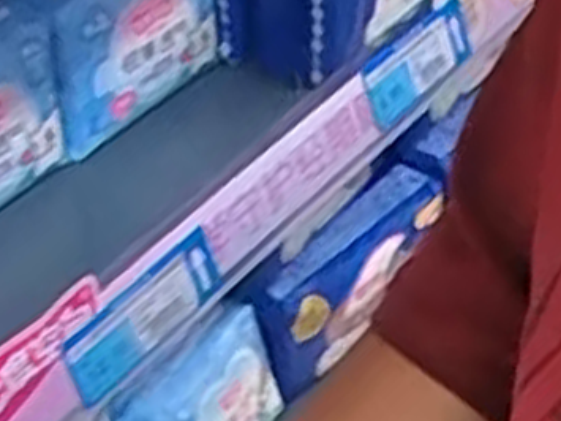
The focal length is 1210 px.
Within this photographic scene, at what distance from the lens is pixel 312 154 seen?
64.6cm

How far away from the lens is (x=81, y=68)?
1.936 ft

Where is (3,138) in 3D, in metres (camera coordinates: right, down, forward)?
(-0.131, -0.034, 0.566)

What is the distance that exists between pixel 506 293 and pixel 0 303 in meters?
0.26

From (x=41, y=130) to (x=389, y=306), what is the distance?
0.647ft

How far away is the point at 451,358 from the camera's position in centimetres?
46.7

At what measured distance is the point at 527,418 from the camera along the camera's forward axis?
31.0cm

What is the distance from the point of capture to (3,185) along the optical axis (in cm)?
58.5

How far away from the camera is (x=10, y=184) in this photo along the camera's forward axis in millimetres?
588

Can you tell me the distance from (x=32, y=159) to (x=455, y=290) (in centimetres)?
22.7

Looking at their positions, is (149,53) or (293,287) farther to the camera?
(293,287)

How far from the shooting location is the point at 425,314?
48.8cm

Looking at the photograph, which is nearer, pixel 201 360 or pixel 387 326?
pixel 387 326

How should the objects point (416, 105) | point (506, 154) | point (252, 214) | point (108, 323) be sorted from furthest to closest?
point (416, 105), point (252, 214), point (108, 323), point (506, 154)

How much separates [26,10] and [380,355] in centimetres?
23.4

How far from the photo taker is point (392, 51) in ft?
2.26

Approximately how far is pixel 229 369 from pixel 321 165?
159 mm

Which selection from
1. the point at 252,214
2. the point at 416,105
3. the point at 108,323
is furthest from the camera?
the point at 416,105

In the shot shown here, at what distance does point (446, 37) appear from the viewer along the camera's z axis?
718 mm

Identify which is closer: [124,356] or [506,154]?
[506,154]

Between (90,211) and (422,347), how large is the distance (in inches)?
8.55

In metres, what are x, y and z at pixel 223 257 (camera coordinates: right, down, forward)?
(-0.028, 0.023, 0.605)

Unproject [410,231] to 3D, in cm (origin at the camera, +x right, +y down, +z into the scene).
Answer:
(8.7, 1.4, 82.6)
